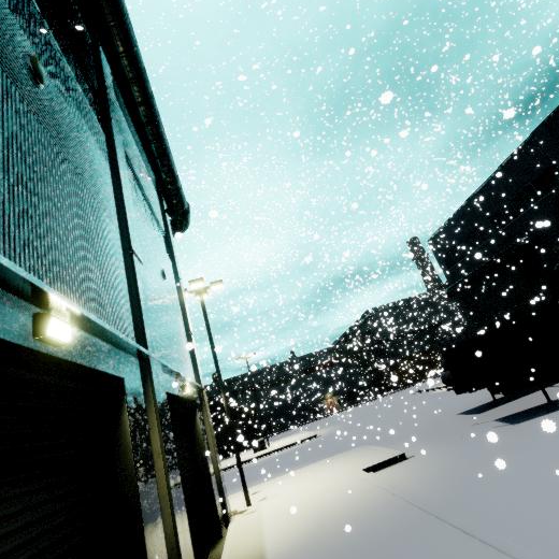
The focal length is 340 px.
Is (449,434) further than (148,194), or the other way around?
(449,434)

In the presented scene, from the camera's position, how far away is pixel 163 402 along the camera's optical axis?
7.45m

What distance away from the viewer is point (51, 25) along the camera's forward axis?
719 cm

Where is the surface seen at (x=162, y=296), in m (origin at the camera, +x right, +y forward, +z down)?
(-3.95, 11.90, 0.55)

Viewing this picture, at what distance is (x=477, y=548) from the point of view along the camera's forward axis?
19.2ft

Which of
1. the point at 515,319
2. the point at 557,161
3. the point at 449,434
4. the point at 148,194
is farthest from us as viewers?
the point at 515,319

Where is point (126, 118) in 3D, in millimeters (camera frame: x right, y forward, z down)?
(-5894, 13332, -6230)

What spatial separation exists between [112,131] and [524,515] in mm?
13008

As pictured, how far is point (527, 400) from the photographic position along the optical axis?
17352 millimetres

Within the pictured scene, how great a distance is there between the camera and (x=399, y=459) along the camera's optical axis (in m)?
14.2

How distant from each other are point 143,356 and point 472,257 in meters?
32.9

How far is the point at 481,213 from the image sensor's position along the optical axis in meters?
29.4

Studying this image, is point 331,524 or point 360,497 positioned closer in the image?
point 331,524

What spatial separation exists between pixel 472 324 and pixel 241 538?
3137 centimetres

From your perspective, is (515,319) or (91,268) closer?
(91,268)

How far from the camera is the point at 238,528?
1190 cm

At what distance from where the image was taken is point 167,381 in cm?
929

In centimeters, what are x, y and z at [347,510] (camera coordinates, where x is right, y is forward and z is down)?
(196, 991, 653)

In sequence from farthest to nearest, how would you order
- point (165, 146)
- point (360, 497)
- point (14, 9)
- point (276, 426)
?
point (276, 426) > point (165, 146) > point (360, 497) > point (14, 9)

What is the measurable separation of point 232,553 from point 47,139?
10851 mm

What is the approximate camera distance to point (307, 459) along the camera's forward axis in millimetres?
22630

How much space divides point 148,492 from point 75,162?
582cm

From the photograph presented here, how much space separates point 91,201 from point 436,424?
800 inches
